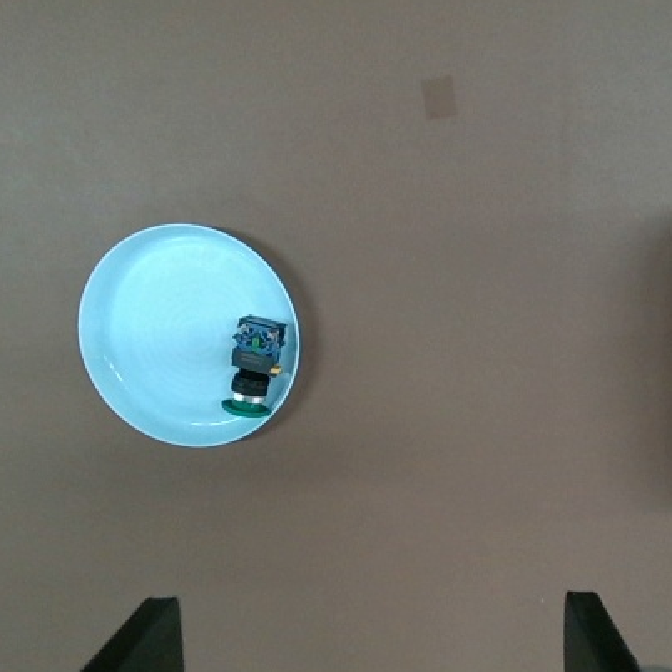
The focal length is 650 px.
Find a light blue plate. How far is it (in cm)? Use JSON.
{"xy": [166, 300], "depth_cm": 53.9}
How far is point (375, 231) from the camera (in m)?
0.518
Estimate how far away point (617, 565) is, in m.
0.566
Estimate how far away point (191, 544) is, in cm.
58.8
